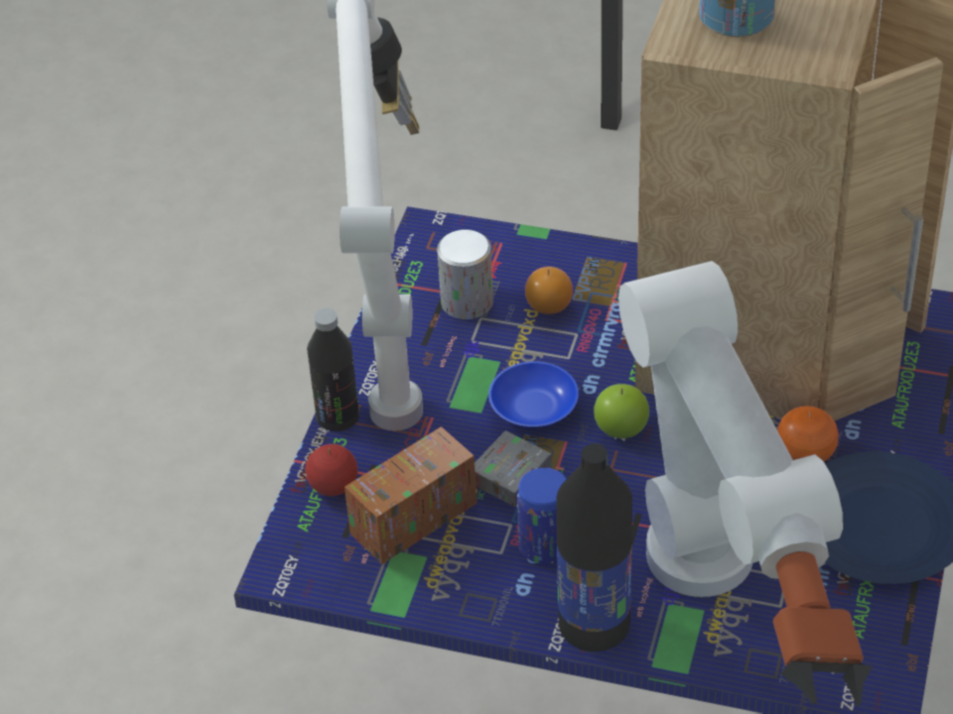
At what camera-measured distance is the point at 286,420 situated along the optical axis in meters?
4.06

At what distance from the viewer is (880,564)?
2710 millimetres

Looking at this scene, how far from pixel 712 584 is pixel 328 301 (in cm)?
175.8

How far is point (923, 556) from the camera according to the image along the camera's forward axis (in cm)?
271.4

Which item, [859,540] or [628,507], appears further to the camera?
[859,540]

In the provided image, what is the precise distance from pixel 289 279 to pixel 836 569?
188.5 centimetres

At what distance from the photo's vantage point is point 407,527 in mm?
2738

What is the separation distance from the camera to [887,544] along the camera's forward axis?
2.73 metres

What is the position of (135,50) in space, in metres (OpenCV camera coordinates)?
(-0.765, -0.690, 4.882)

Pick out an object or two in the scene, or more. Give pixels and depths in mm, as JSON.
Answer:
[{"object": "jar", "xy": [538, 515], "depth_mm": 2667}]

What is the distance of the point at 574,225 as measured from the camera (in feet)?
14.48

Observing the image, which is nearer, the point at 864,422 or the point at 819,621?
the point at 819,621

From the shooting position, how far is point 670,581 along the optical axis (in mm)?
2689

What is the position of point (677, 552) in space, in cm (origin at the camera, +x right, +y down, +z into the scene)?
(24.3, 23.7, 263.4)

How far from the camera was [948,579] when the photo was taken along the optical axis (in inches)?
147.29

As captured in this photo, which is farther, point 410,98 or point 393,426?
point 410,98

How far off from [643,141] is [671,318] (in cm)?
24.8

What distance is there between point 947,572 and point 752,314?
45.47 inches
